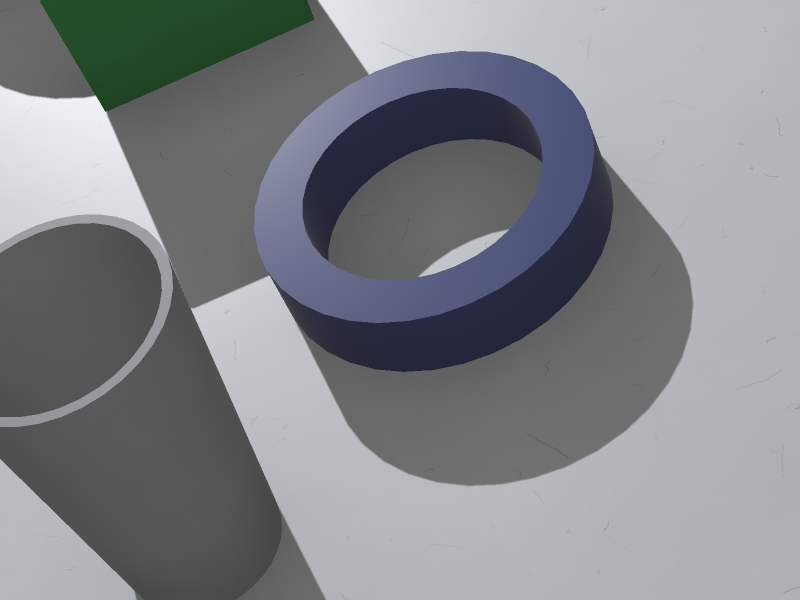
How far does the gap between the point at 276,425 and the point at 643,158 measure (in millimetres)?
139

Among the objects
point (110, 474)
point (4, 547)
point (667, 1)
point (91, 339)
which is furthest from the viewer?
point (667, 1)

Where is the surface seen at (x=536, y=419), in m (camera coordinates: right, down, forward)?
(0.039, 0.034, 0.639)

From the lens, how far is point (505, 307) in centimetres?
64.8

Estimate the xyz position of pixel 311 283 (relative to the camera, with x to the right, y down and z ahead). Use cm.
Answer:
(-2.6, -0.5, 66.6)

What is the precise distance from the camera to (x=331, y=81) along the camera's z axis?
75.5 centimetres

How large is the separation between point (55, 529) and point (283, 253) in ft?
0.35

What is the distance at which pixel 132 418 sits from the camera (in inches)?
22.02

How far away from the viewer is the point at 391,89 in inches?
27.85

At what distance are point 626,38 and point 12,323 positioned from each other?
23.3cm

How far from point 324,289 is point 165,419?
10.7 cm

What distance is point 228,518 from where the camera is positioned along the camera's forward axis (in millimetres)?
609

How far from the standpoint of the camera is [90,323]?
24.18 inches

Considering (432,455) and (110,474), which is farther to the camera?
(432,455)

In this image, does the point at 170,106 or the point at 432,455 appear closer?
the point at 432,455

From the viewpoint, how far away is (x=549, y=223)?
25.65 inches

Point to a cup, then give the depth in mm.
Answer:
[139,433], 564 mm

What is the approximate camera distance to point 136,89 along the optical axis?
0.78m
